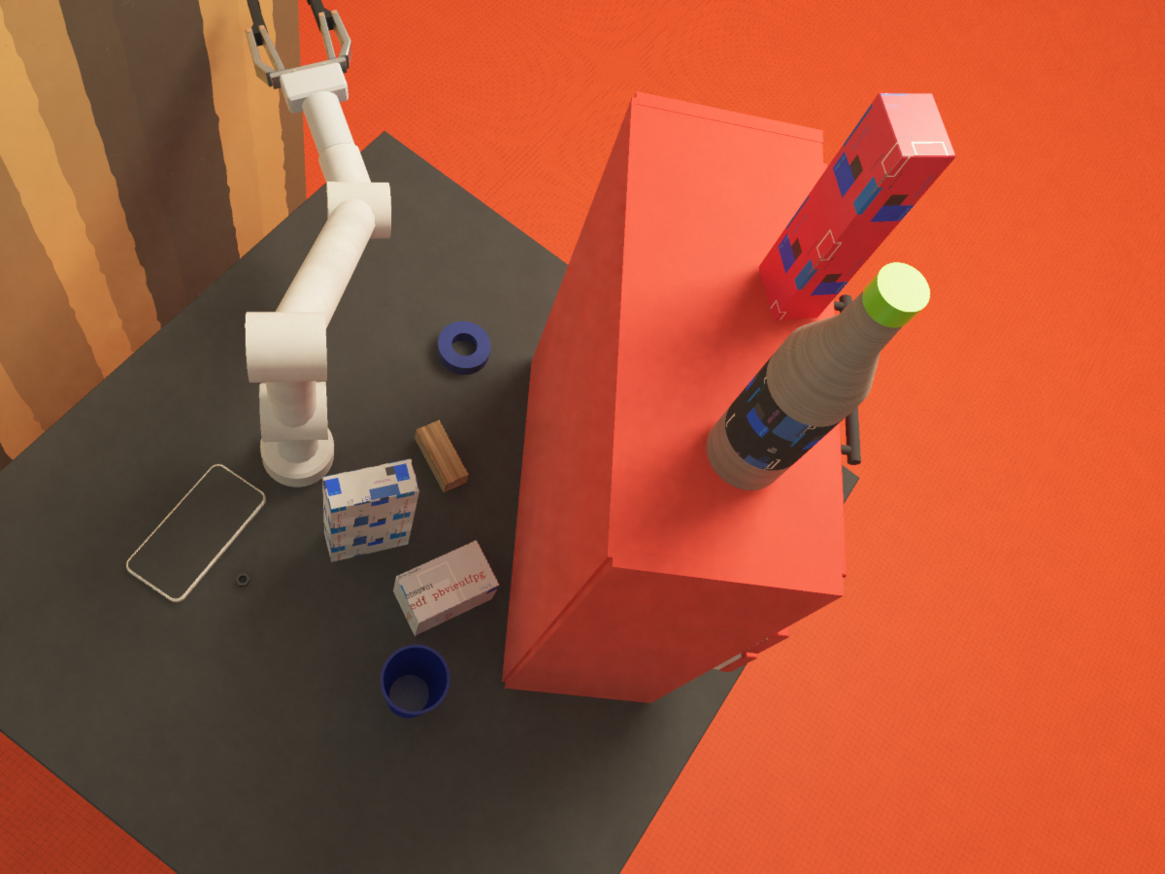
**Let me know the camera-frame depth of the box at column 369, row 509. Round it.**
40 inches

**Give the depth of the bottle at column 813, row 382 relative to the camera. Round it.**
23 inches

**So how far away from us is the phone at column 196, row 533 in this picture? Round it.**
44 inches

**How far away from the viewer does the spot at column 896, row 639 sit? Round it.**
90 inches

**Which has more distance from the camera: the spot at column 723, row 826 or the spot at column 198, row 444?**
The spot at column 723, row 826

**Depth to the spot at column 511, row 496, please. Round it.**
48 inches

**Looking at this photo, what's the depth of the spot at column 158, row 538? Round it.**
43 inches

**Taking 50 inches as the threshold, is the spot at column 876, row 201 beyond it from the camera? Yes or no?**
No

